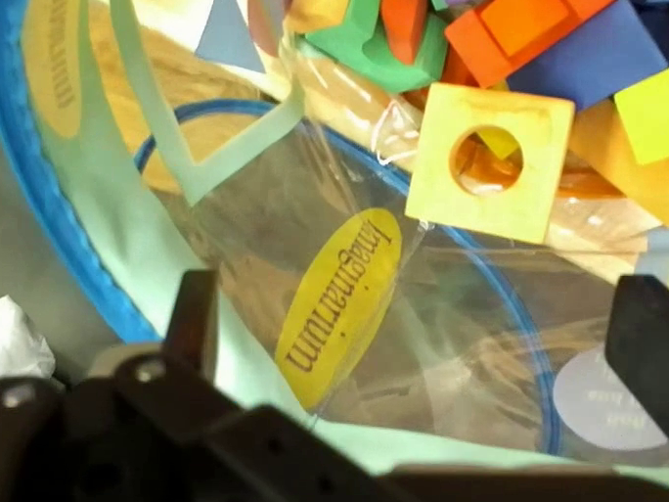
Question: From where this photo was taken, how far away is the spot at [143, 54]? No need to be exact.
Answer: Estimated at 0.28 m.

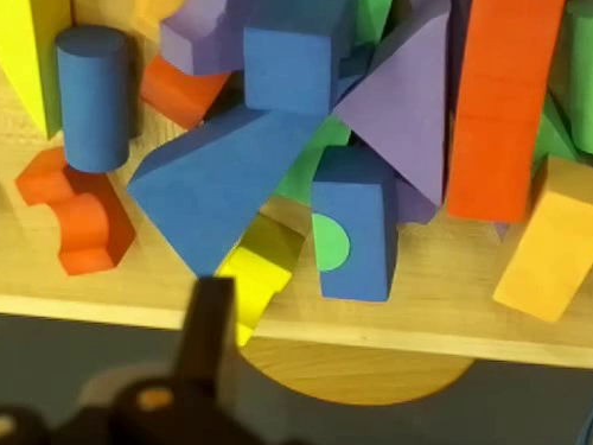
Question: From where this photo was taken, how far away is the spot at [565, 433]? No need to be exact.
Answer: Estimated at 1.99 m.

